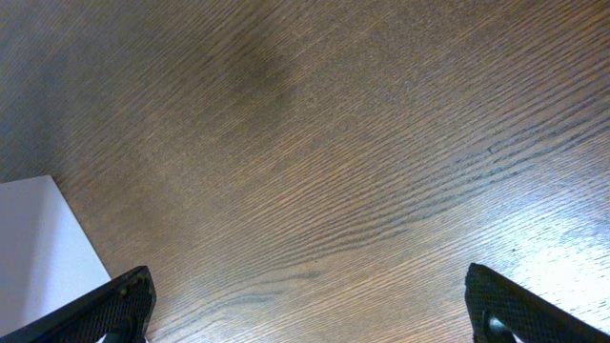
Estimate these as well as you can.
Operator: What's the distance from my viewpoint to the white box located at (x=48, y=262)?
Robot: Approximately 0.255 metres.
